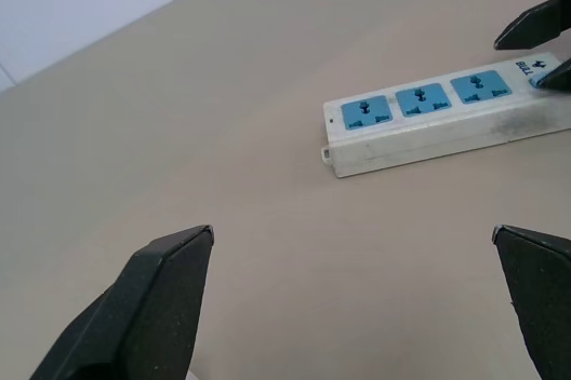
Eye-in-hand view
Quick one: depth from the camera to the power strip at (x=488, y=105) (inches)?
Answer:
11.0 inches
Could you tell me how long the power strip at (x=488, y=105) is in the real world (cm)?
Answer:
14.8 centimetres
